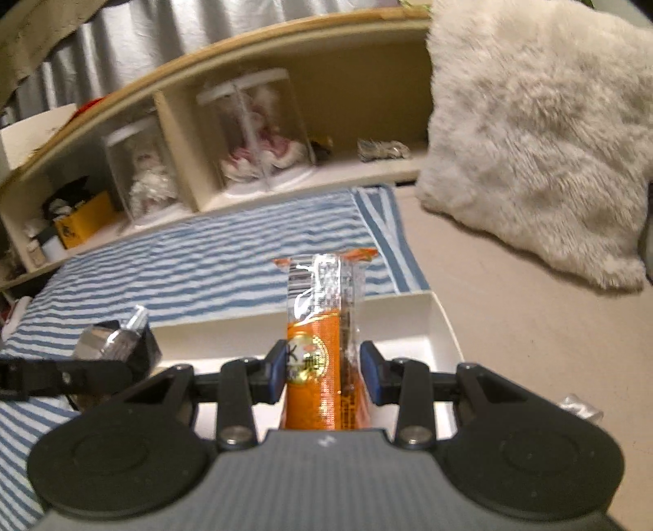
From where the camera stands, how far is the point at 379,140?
0.697 metres

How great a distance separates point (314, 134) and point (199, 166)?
29.8 cm

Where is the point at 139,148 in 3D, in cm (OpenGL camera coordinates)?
(-39.6, 27.0, -51.1)

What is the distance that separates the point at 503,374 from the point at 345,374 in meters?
0.183

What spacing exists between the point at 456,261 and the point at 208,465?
0.355m

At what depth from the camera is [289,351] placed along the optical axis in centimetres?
12.9

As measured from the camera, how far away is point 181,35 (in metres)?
0.552

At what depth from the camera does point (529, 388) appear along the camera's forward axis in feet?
0.674

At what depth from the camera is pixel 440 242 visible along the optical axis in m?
0.380

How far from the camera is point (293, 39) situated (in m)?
0.360

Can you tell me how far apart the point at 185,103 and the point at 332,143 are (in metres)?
0.366

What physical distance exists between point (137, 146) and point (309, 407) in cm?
64.3

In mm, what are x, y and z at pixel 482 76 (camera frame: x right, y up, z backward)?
(184, 236, -266)

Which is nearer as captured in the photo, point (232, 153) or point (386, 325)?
point (386, 325)

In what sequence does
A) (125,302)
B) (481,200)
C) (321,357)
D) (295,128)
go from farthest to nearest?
(295,128) → (125,302) → (481,200) → (321,357)

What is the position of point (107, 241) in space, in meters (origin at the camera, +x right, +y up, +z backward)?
(-0.512, 0.083, -0.572)

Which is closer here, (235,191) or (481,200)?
(481,200)

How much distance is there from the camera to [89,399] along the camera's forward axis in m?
0.092

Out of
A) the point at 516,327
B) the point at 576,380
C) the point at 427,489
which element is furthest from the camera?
the point at 516,327

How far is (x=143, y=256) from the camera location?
46.9 centimetres

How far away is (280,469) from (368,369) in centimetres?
6.8

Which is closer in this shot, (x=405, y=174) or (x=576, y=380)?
(x=576, y=380)

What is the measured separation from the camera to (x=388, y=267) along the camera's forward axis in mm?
331
